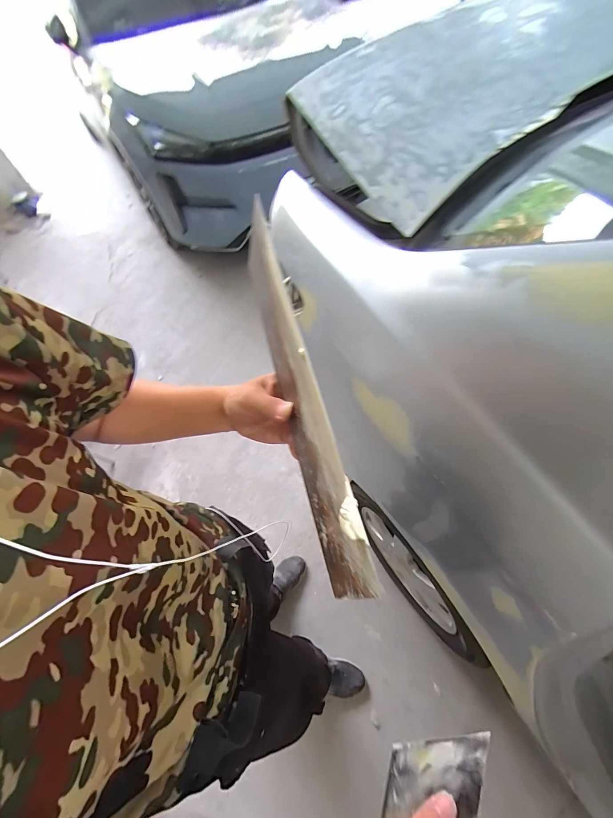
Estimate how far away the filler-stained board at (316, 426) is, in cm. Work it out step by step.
Edge pixels: (253, 204), (363, 599)
True size ≈ 35.5 cm
Apparent size = √((363 − 253)² + (599 − 204)²) = 410 px
Focal length ≈ 310 px
Depth = focal length × true size ÷ apparent size = 310 × 35.5 ÷ 410 = 26.8 cm
